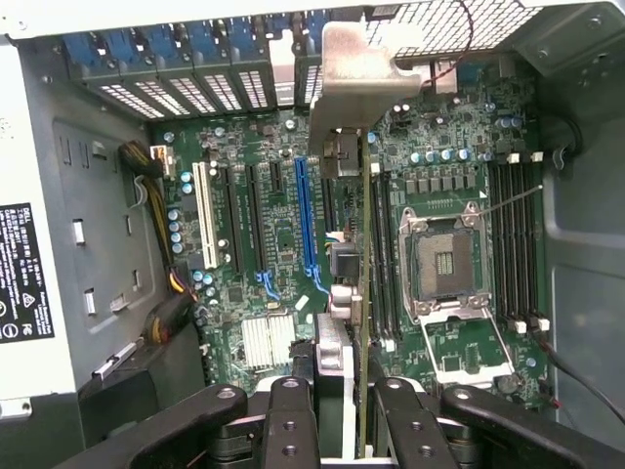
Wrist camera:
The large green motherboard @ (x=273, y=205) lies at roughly 32.1 cm from the camera.
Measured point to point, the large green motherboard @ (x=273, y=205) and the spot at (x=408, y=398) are 23.7 cm apart.
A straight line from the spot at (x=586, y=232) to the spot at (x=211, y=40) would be 29.3 cm long.
